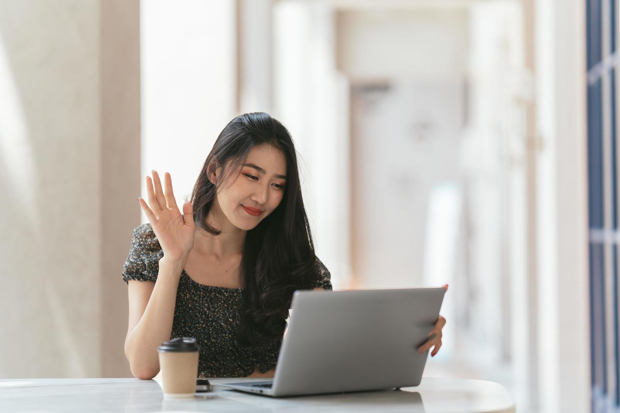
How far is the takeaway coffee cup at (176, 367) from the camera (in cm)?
299.7
